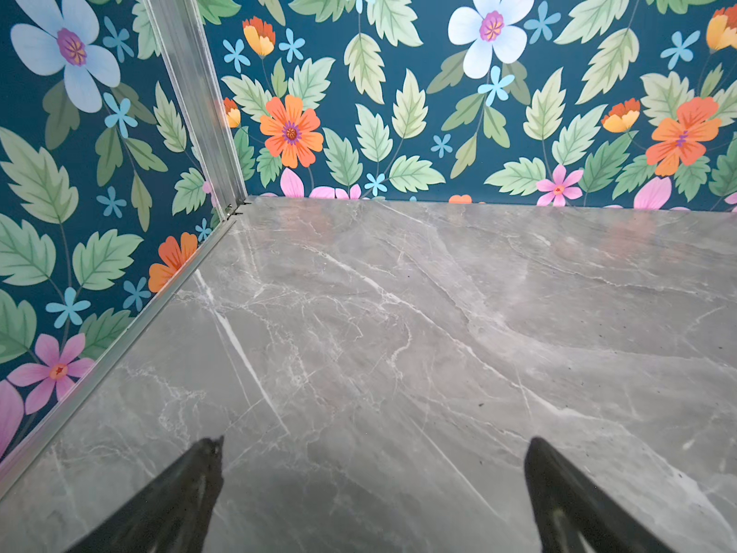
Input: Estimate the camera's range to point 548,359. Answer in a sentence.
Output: Looking through the camera, point 548,359 is about 227 millimetres away.
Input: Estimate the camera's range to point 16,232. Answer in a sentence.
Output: Looking through the camera, point 16,232 is about 240 millimetres away.
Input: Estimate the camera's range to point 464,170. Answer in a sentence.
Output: Looking through the camera, point 464,170 is about 427 millimetres away.
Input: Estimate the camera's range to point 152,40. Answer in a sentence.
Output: Looking through the camera, point 152,40 is about 352 millimetres away.
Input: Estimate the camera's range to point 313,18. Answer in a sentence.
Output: Looking through the camera, point 313,18 is about 352 millimetres away.
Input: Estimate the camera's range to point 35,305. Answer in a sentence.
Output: Looking through the camera, point 35,305 is about 252 millimetres away.
